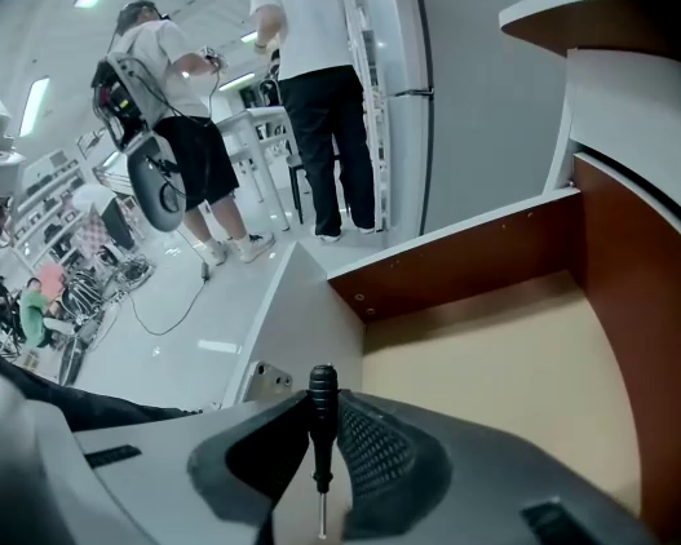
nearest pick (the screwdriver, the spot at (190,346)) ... the screwdriver
